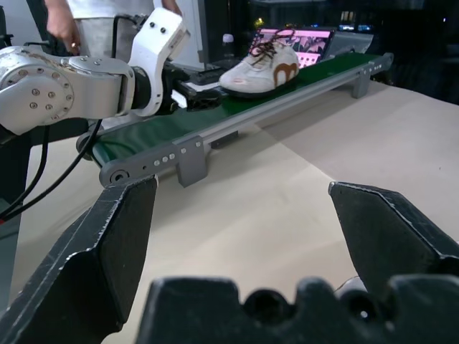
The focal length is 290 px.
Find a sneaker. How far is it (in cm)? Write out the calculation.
Location: (270, 67)
Edges: (251, 49), (277, 89)
Apparent size = √((277 - 251)² + (89 - 49)²) = 48 px
Real size ≈ 7.6 cm
Distance = focal length · real size / apparent size = 290 · 7.6 / 48 = 45.9 cm
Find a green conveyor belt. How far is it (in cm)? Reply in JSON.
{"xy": [122, 143], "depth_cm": 35.2}
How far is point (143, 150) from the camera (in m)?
0.336
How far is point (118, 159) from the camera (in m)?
0.311
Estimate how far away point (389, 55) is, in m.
0.642
